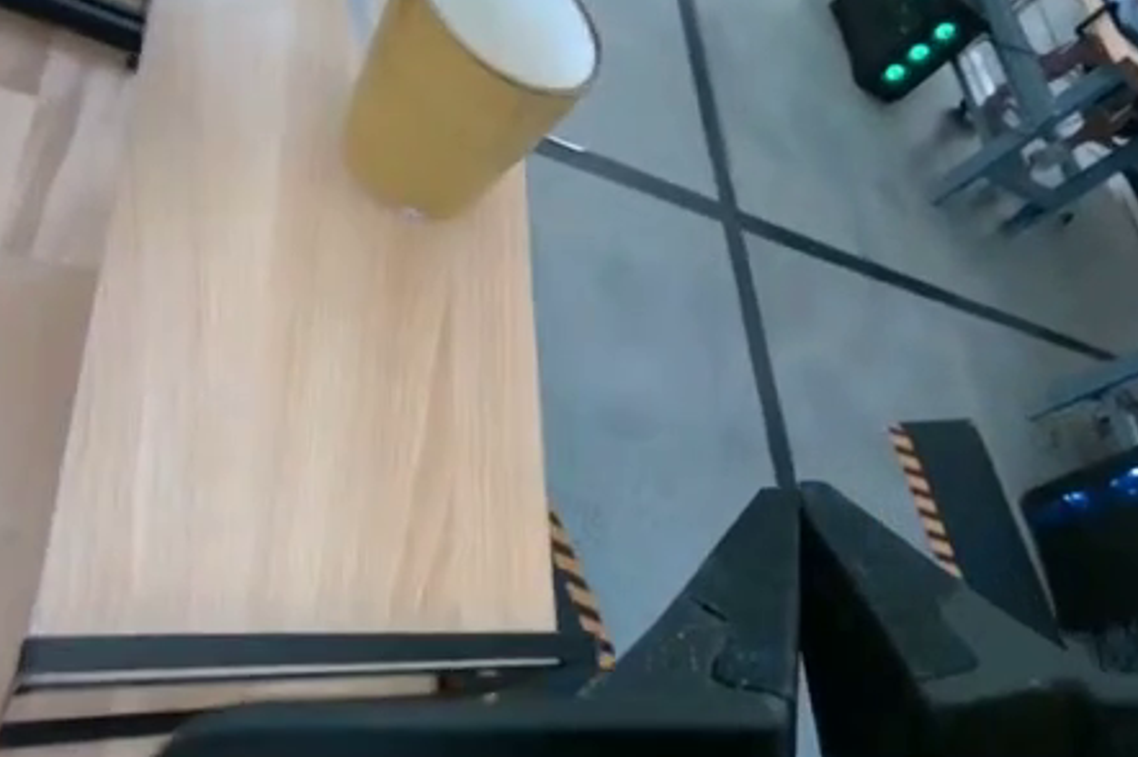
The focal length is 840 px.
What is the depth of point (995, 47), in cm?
305.5
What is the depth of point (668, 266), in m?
2.109
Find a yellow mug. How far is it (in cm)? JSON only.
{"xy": [482, 45], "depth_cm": 35.5}
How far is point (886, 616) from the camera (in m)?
0.069
